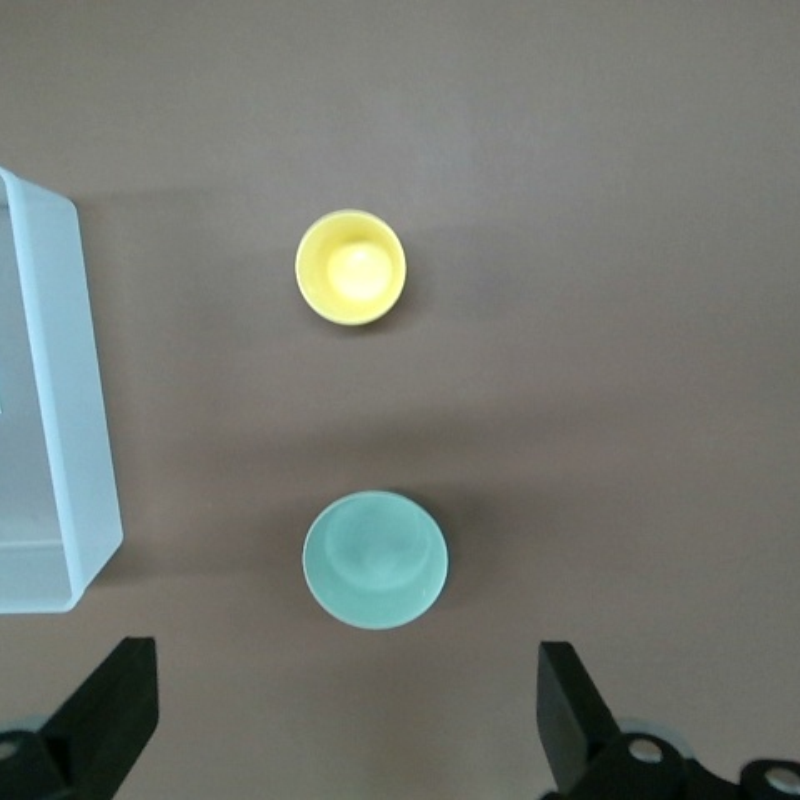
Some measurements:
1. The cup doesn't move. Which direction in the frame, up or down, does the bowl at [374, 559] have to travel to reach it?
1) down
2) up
2)
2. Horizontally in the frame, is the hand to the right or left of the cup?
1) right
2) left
1)
